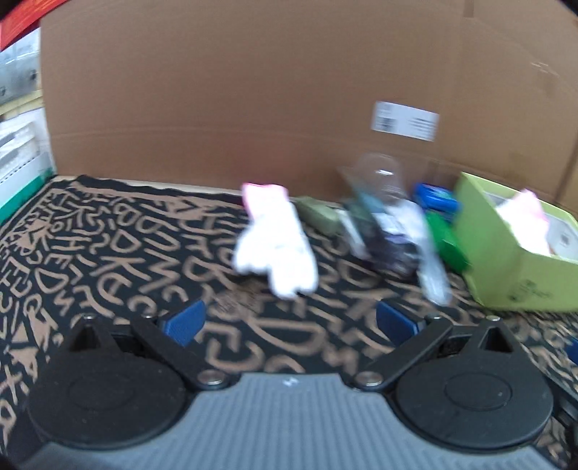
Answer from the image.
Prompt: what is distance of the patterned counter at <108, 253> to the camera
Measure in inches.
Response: 9.6 in.

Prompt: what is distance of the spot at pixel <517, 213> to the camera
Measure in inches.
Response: 10.8 in.

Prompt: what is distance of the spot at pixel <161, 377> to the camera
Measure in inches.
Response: 2.1 in.

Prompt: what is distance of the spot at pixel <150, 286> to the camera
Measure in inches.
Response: 8.7 in.

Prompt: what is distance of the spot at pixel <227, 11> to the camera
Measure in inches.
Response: 9.1 in.

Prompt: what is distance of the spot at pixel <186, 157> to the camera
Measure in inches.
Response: 13.9 in.

